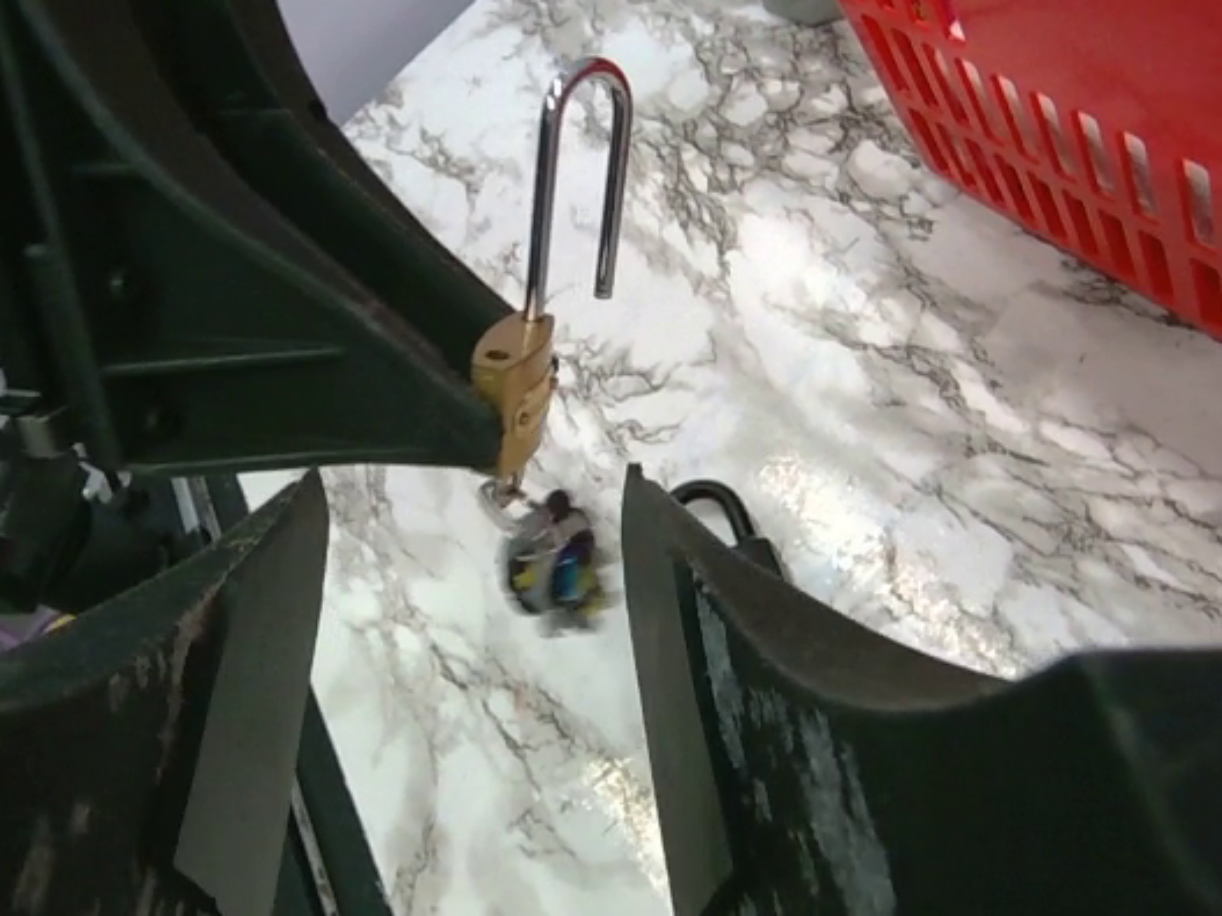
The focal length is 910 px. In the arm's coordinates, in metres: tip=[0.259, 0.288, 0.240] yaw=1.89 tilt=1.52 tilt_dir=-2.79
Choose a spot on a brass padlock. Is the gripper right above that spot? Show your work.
Brass padlock: at (511, 355)
Going straight down, the gripper lands at: (825, 784)
Gap right in the picture ≈ 0.001 m
Gap up in the picture ≈ 0.038 m
Picture right, in the arm's axes = (cos(yaw), sin(yaw)) = (cos(1.89), sin(1.89)) = (-0.314, 0.949)
Picture up, in the arm's axes = (-sin(yaw), cos(yaw)) = (-0.949, -0.314)
Move = gap right × picture right + gap up × picture up = 0.001 × (-0.314, 0.949) + 0.038 × (-0.949, -0.314) = (-0.036, -0.011) m
New position = tip + move = (0.259, 0.288) + (-0.036, -0.011) = (0.223, 0.277) m
Distance to move = √((-0.036)² + (-0.011)²) = 0.038 m
Lined up (within 0.02 m)? 0.038 ≥ 0.02, so no
